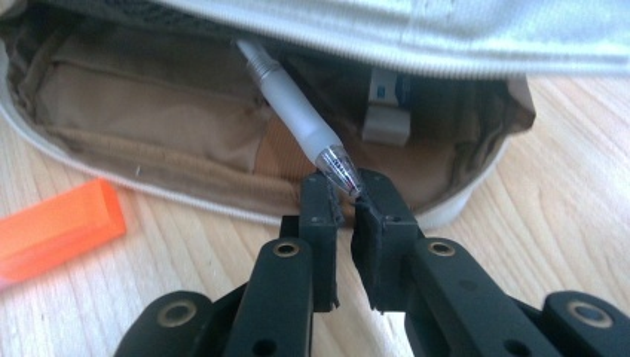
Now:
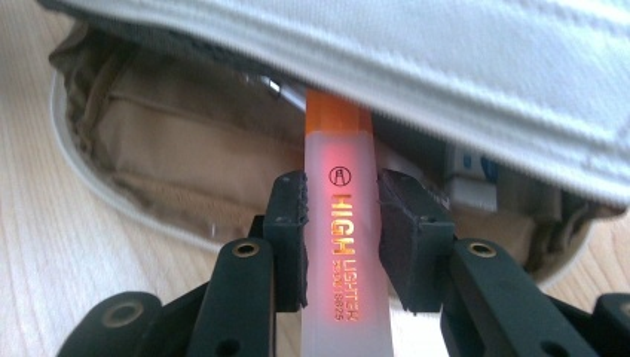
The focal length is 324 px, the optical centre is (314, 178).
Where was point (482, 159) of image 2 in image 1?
[396, 87]
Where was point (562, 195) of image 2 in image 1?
[479, 118]
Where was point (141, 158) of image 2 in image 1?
[79, 114]
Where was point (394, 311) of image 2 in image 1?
hidden
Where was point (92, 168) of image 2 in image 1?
[29, 122]
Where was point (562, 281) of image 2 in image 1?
[487, 206]
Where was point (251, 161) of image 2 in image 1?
[180, 110]
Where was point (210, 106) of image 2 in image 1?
[143, 64]
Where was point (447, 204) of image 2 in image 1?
[366, 136]
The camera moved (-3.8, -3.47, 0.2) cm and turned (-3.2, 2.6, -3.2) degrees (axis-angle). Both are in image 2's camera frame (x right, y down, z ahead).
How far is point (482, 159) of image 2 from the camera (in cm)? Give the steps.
Match in image 1: (396, 87)
Lens distortion: small
With the camera's turn undone = (396, 87) rotated by (3.2, -2.6, 3.2) degrees = (387, 73)
Disparity in x = 387 - 482 = -95 px
Pixels from centre = 387 - 314 = 73 px
Depth = (focal length × move right - pixels from centre × move ahead) / disparity = (324 × (-3.8) - 73 × 0.2) / (-95) = (-1231.2 - 14.6) / (-95) = -1245.8 / (-95) = 13.1 cm
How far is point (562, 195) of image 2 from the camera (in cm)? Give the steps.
Match in image 1: (479, 118)
Lens distortion: small
With the camera's turn undone = (479, 118) rotated by (3.2, -2.6, 3.2) degrees = (466, 109)
Disparity in x = 466 - 562 = -96 px
Pixels from centre = 466 - 314 = 152 px
Depth = (focal length × move right - pixels from centre × move ahead) / disparity = (324 × (-3.8) - 152 × 0.2) / (-96) = (-1231.2 - 30.4) / (-96) = -1261.6 / (-96) = 13.1 cm
